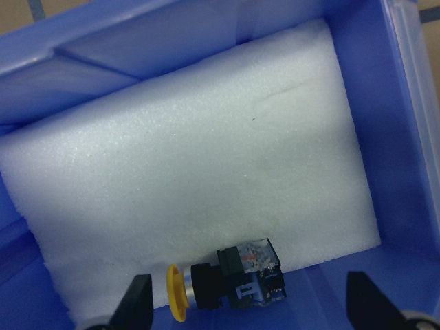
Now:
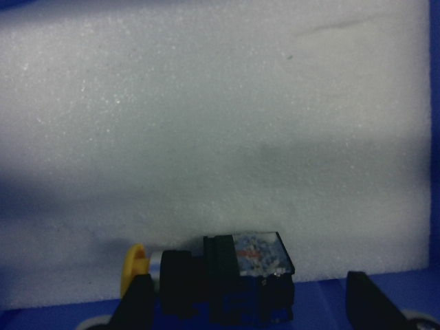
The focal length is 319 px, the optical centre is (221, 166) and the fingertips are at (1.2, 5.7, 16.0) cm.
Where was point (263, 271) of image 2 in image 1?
[259, 267]
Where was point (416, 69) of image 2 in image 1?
[340, 111]
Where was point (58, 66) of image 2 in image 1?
[96, 152]
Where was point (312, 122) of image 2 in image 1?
[277, 159]
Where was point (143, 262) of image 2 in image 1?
[179, 277]
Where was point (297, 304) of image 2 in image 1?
[287, 286]
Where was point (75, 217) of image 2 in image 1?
[124, 253]
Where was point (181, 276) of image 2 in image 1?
[206, 281]
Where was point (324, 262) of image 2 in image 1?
[305, 253]
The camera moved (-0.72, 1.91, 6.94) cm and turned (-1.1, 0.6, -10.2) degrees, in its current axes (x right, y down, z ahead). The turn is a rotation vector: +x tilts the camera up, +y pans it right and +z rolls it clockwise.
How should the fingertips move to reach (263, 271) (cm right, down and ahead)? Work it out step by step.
Same point in image 1: (259, 267)
Lens distortion: small
Without the rotation = (259, 267) rotated by (1.1, -0.6, 10.2) degrees = (238, 265)
Shift in x = 238 - 263 = -25 px
Pixels from centre = 238 - 221 = 17 px
Depth = (focal length * move right - pixels from centre * move ahead) / shift = (319 * (-0.72) - 17 * 6.94) / (-25) = (-229.68 - 117.98) / (-25) = -347.66 / (-25) = 13.9 cm
Right of the camera = (x - centre x) * depth / focal length = (263 - 221) * 13.9 / 319 = 1.8 cm
Down from the camera = (y - centre y) * depth / focal length = (271 - 166) * 13.9 / 319 = 4.6 cm
From the fingertips = (right, down, depth) - fingertips = (1.8, 4.6, 13.9) - (1.2, 5.7, 16.0) = (0.6, -1.1, -2.1) cm
Is that point where the fingertips would close? maybe
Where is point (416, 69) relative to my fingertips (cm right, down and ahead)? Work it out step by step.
Same point in image 1: (340, 111)
Lens distortion: small
Without the rotation = (340, 111) rotated by (1.1, -0.6, 10.2) degrees = (345, 127)
Shift in x = 345 - 416 = -71 px
Pixels from centre = 345 - 221 = 124 px
Depth = (focal length * move right - pixels from centre * move ahead) / shift = (319 * (-0.72) - 124 * 6.94) / (-71) = (-229.68 - 860.56) / (-71) = -1090.24 / (-71) = 15.4 cm
Right of the camera = (x - centre x) * depth / focal length = (416 - 221) * 15.4 / 319 = 9.4 cm
Down from the camera = (y - centre y) * depth / focal length = (69 - 166) * 15.4 / 319 = -4.7 cm
From the fingertips = (right, down, depth) - fingertips = (9.4, -4.7, 15.4) - (1.2, 5.7, 16.0) = (8.2, -10.4, -0.6) cm
Is that point where the fingertips would close? no
